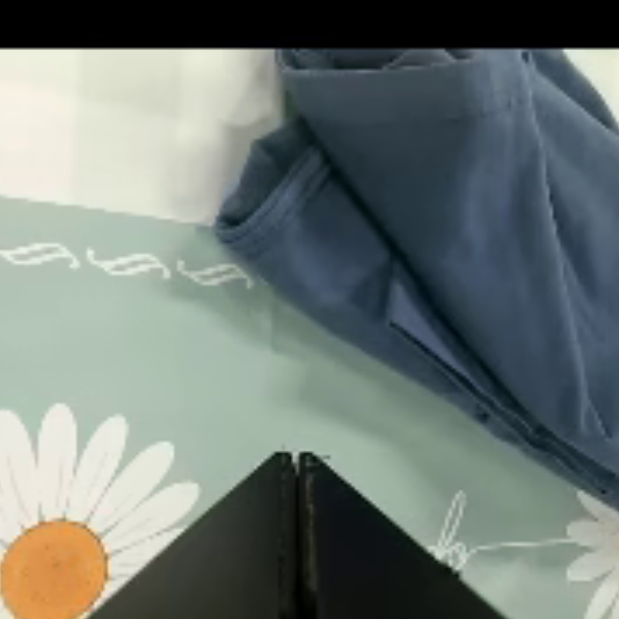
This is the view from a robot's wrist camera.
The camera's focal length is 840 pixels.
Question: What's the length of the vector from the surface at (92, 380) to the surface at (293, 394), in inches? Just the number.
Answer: 3.3

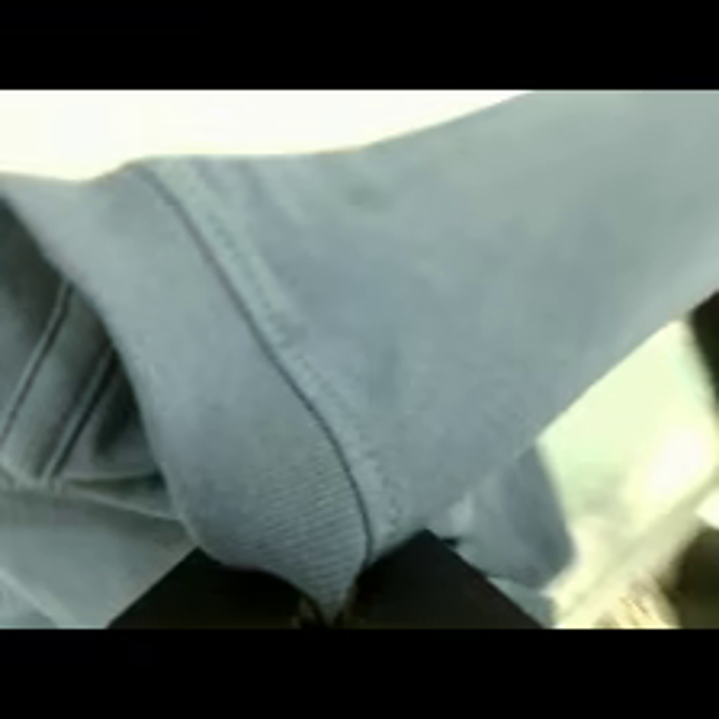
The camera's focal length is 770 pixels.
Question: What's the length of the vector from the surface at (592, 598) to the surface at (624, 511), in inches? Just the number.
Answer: 3.0

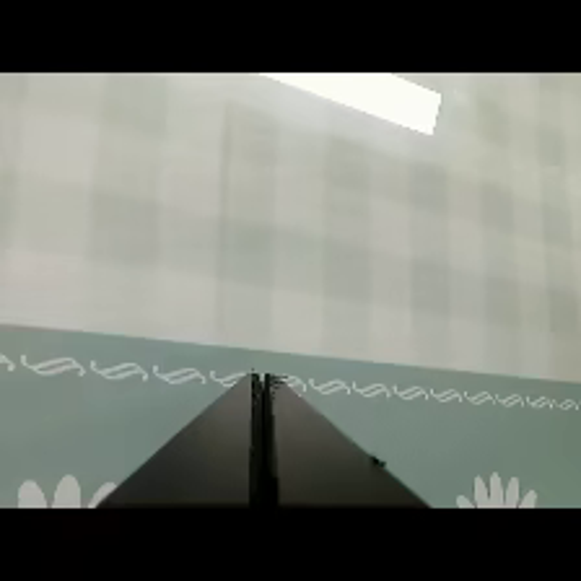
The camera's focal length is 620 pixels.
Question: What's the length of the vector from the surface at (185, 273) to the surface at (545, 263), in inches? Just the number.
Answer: 13.1

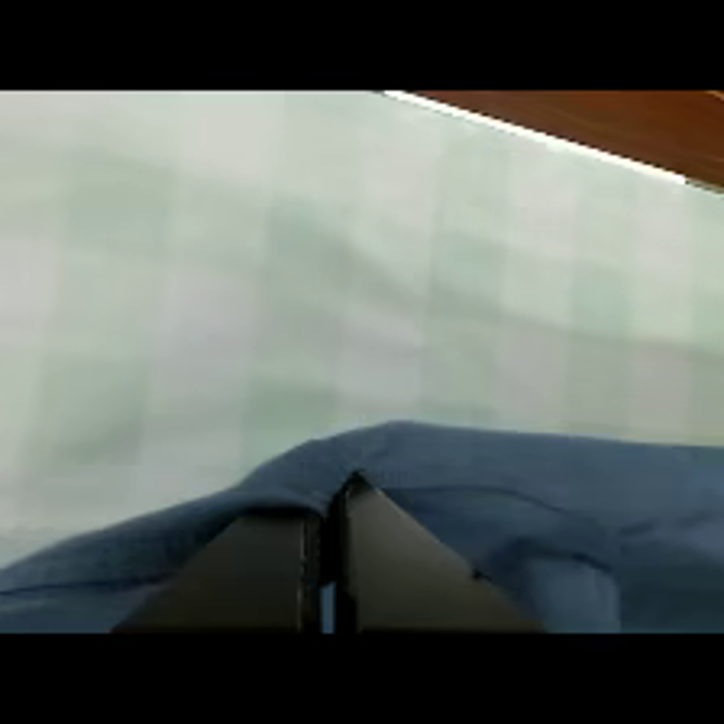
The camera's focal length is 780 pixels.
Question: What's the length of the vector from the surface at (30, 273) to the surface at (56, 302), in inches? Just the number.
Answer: 0.6

